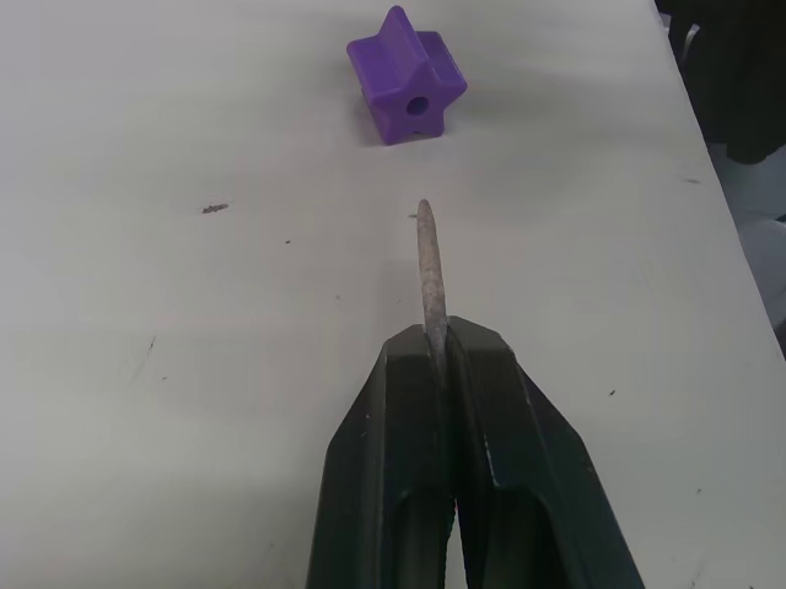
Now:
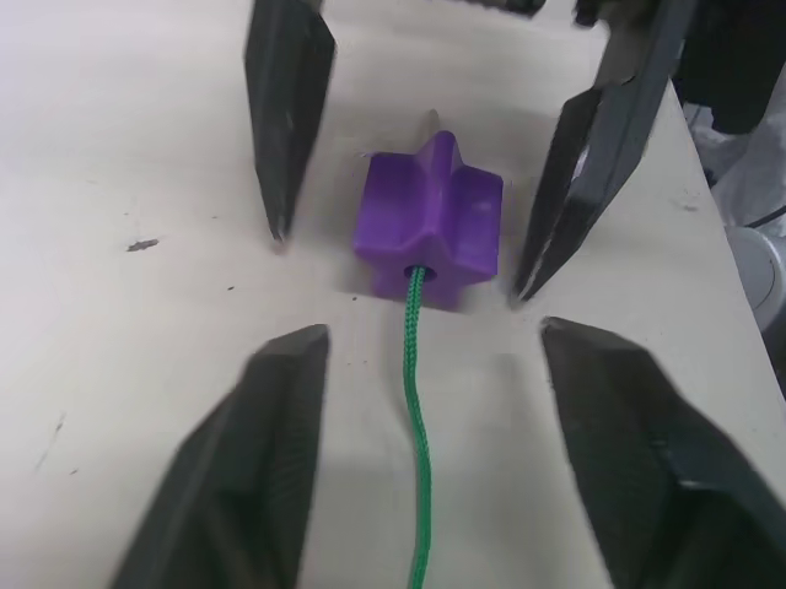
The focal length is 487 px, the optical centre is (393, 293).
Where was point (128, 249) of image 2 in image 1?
[202, 211]
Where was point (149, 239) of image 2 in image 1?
[219, 204]
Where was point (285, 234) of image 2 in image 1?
moved
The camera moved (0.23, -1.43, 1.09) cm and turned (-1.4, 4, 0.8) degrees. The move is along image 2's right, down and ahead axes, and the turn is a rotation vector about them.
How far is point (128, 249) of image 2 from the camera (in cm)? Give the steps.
Match in image 1: (202, 211)
Lens distortion: small
Without the rotation = (202, 211) rotated by (1.4, -4, -0.8) degrees = (159, 199)
Disparity in y = 199 − 249 = -50 px
Pixels from centre = 199 − 293 = -94 px
Depth = (focal length × move down − pixels from centre × move ahead) ÷ disparity = (487 × (-1.43) − (-94) × 1.09) ÷ (-50) = (-696.41 − (-102.46)) ÷ (-50) = -593.95 ÷ (-50) = 11.9 cm
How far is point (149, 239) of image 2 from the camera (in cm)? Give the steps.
Match in image 1: (219, 204)
Lens distortion: small
Without the rotation = (219, 204) rotated by (1.4, -4, -0.8) degrees = (177, 192)
Disparity in y = 192 − 239 = -47 px
Pixels from centre = 192 − 293 = -101 px
Depth = (focal length × move down − pixels from centre × move ahead) ÷ disparity = (487 × (-1.43) − (-101) × 1.09) ÷ (-47) = (-696.41 − (-110.09)) ÷ (-47) = -586.32 ÷ (-47) = 12.5 cm
